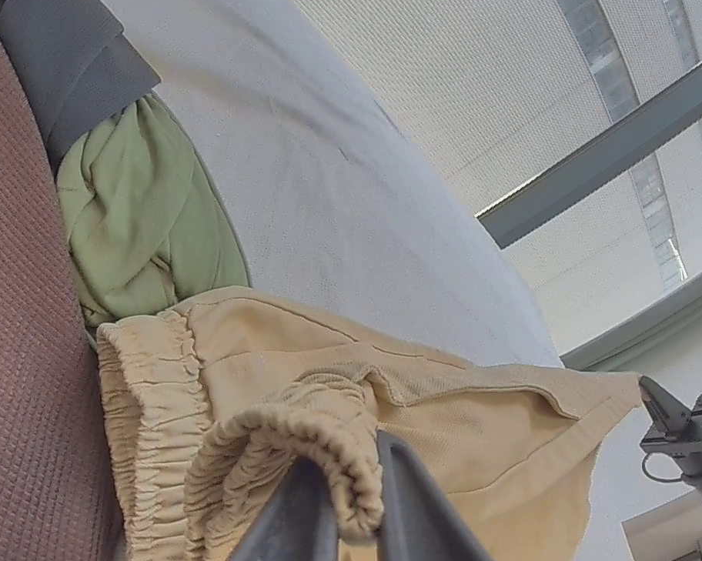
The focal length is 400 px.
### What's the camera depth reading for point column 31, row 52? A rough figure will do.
The distance from the camera to point column 31, row 52 is 4 inches.

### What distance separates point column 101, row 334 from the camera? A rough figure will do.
In camera coordinates, point column 101, row 334 has a depth of 5 inches.

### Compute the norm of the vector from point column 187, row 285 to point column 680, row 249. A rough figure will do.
In the real scene, point column 187, row 285 and point column 680, row 249 are separated by 85 inches, point to point.

